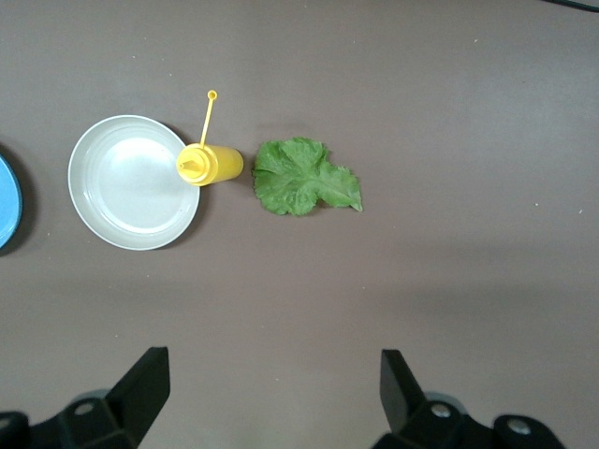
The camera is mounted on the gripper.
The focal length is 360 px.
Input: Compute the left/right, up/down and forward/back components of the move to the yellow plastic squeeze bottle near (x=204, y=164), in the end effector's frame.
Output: 9.1 cm to the left, 9.9 cm up, 23.9 cm forward.
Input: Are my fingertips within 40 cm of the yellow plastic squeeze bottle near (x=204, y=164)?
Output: Yes.
